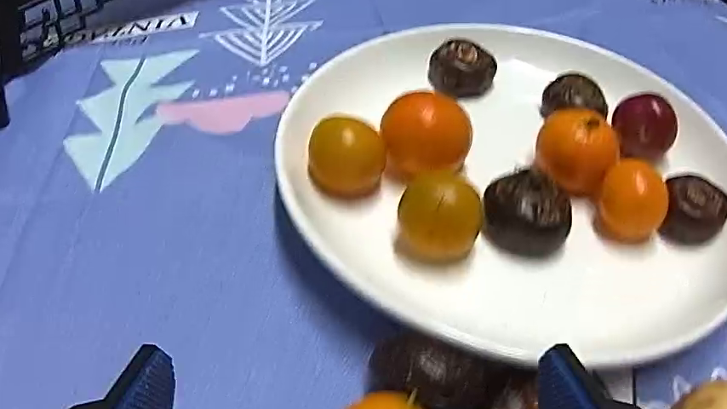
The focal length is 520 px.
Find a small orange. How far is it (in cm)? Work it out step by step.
Location: (425, 129)
Edges: (383, 139), (471, 125)
Size in pixels = √((471 − 383)² + (139 − 125)²) = 89 px
Physical size ≈ 4.4 cm
Distance from the camera = focal length × physical size / size in pixels = 520 × 4.4 / 89 = 25.7 cm
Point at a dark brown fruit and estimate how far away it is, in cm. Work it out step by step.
Location: (529, 213)
Edges: (527, 169), (527, 256)
Size in pixels = 256 − 169 = 87 px
Physical size ≈ 3.9 cm
Distance from the camera = focal length × physical size / size in pixels = 520 × 3.9 / 87 = 23.3 cm
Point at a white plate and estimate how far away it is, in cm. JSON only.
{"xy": [627, 306], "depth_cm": 20.8}
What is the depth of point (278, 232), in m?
0.254
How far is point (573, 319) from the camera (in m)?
0.205
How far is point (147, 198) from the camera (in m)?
0.276
